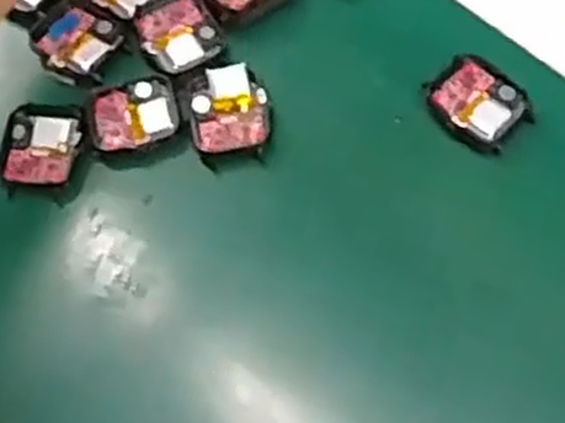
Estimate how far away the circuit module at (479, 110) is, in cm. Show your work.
Opposite edges: (444, 69), (510, 135)
Real span ≈ 4.5 cm
Apparent span = sqrt((510 - 444)^2 + (135 - 69)^2) = 93 px
Focal length ≈ 950 px
Depth = focal length * real span / apparent span = 950 * 4.5 / 93 = 46.0 cm
